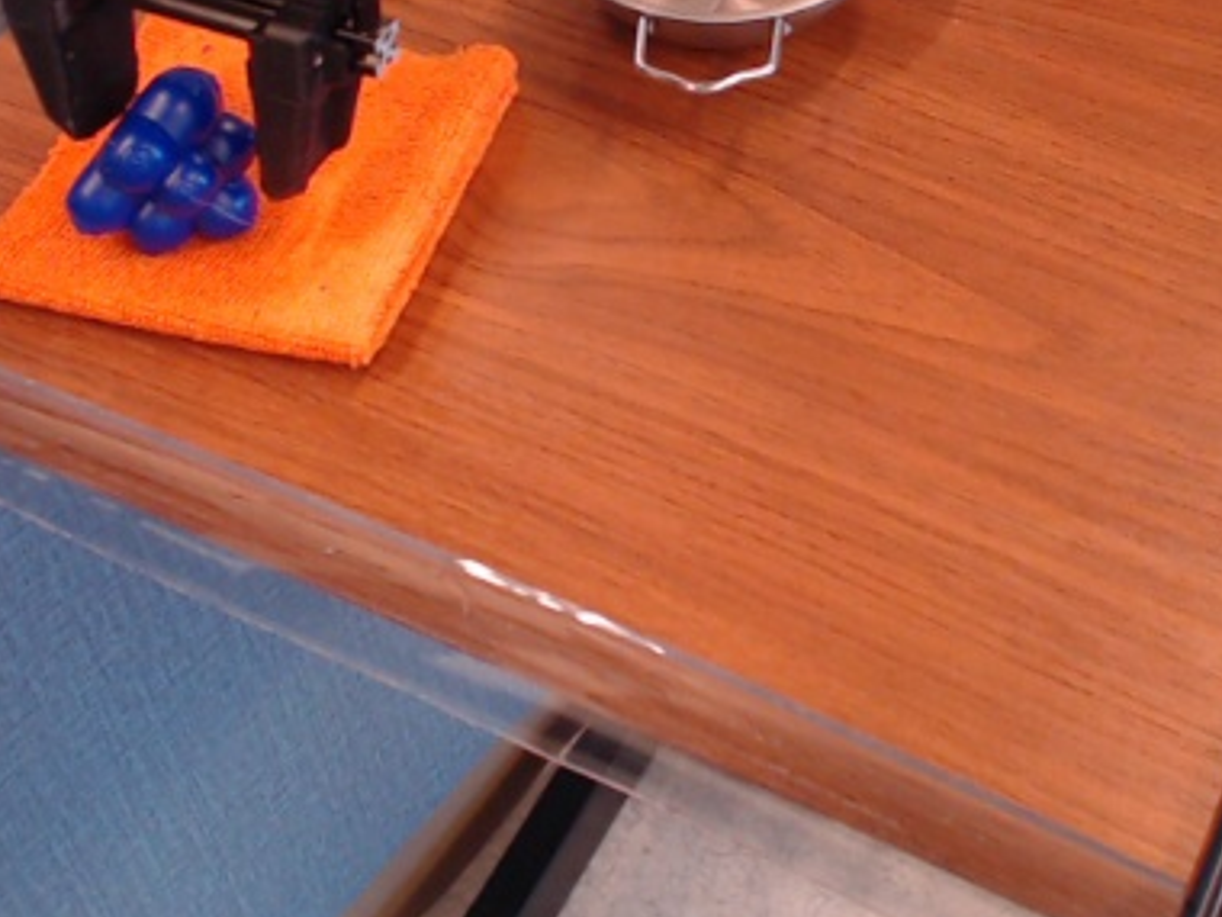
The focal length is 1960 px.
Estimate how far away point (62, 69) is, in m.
0.45
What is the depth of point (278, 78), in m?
0.43
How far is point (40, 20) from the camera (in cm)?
44.3
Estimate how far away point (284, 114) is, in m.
0.43
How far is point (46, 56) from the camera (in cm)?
44.9
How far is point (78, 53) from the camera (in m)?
0.46
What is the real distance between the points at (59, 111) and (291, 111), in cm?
6.7
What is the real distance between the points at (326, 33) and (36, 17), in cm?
7.1
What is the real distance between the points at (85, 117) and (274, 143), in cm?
6.0
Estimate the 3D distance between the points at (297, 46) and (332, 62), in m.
0.01
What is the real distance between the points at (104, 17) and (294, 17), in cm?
6.9
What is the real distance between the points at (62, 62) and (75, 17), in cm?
1.2
